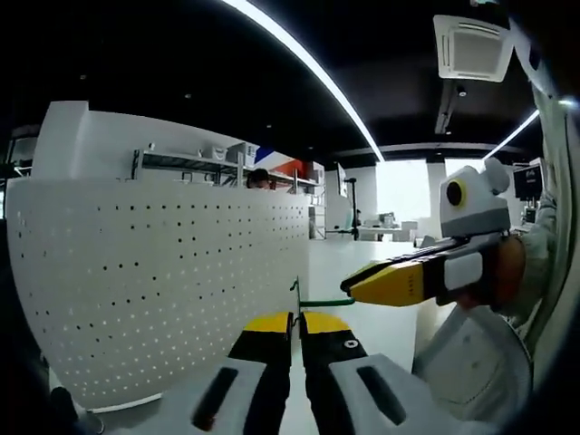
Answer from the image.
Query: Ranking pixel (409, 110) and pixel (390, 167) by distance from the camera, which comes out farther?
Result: Pixel (390, 167).
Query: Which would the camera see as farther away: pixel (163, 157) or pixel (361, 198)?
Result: Pixel (361, 198).
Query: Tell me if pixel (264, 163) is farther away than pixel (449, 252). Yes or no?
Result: Yes.
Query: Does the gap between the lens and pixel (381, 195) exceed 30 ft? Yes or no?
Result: No.
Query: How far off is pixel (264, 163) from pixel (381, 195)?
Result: 11.2 ft.
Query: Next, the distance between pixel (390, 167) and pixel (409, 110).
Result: 8.3 ft.
